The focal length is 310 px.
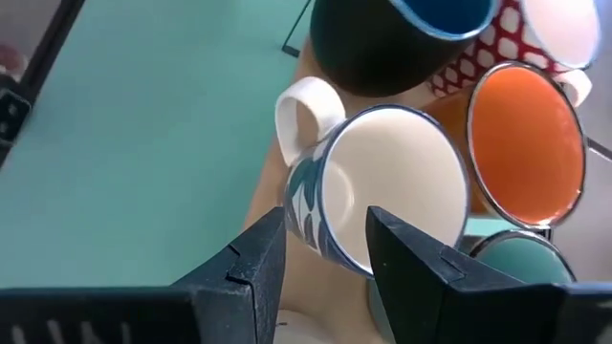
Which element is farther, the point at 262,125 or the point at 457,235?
the point at 262,125

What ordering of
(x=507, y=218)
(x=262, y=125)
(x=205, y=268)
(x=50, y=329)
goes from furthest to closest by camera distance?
(x=262, y=125) > (x=507, y=218) > (x=205, y=268) > (x=50, y=329)

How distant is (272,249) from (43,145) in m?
0.34

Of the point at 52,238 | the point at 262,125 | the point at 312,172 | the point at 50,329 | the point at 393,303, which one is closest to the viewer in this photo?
the point at 50,329

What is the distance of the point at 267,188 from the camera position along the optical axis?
23.3 cm

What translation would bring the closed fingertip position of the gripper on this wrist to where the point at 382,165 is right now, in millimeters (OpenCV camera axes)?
(33, -22, 62)

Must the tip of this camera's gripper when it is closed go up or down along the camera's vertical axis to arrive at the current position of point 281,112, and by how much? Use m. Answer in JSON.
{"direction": "up", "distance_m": 0.050}

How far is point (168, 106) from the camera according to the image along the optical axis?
0.35 metres

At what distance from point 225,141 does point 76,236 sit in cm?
17.8

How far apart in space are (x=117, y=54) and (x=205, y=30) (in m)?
0.10

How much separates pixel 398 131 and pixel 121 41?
33.6 cm

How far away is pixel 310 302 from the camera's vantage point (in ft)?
0.77

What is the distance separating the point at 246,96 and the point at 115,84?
0.468ft

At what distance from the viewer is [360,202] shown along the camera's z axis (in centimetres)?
18.1

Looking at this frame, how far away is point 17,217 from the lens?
11.51 inches

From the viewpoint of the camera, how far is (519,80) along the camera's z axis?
213mm

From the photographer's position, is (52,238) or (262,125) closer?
(52,238)

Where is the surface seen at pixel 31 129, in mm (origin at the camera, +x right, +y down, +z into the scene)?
(-270, -42, 304)

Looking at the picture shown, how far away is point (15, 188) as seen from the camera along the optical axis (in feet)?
0.97

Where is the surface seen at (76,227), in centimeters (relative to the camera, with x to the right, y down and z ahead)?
(-22.7, 5.6, 30.7)

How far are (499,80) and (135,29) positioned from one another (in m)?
0.37

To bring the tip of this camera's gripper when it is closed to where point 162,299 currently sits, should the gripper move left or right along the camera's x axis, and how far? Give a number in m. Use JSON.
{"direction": "left", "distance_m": 0.026}

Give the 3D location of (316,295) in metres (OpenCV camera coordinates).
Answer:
(0.010, 0.095, 0.236)

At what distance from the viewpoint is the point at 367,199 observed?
18.0 cm

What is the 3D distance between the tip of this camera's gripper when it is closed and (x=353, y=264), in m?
0.03

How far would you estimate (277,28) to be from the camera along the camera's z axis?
1.341ft

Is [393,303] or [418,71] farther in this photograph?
[418,71]
